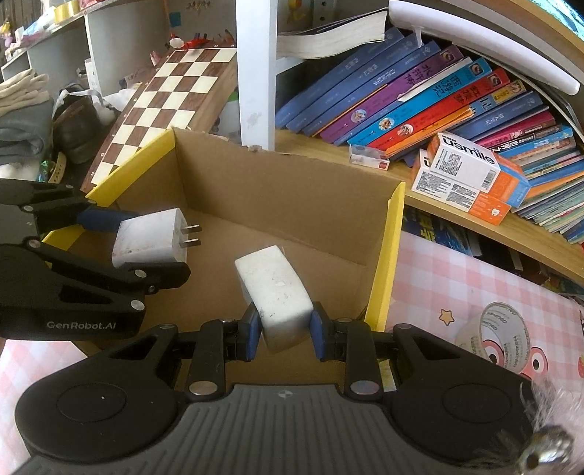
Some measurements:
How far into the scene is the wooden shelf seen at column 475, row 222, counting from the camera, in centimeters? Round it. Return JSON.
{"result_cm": 31}
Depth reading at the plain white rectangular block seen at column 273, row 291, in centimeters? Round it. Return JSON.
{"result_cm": 13}
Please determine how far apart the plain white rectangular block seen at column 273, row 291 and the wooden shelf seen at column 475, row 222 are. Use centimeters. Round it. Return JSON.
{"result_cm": 31}
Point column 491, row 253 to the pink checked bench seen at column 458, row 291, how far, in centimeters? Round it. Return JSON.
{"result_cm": 23}
